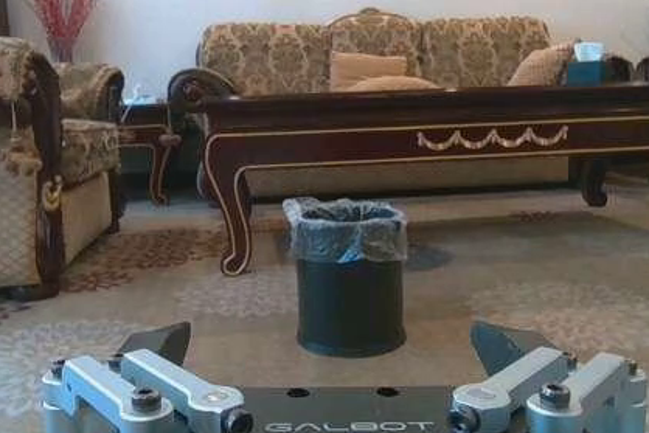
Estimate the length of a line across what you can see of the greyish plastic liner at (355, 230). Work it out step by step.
Physical size ≈ 22.3 cm
Opposite edges: (291, 230), (406, 230)
Size in the image = 406 − 291 = 115 px
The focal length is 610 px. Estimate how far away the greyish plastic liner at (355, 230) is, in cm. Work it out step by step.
Distance = focal length × physical size ÷ size in the image = 610 × 22.3 ÷ 115 = 118.3 cm
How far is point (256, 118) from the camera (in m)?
1.727
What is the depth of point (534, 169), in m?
3.080
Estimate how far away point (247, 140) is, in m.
1.738
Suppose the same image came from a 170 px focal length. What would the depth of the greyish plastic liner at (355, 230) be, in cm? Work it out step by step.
Distance = focal length × physical size ÷ size in the image = 170 × 22.3 ÷ 115 = 33.0 cm
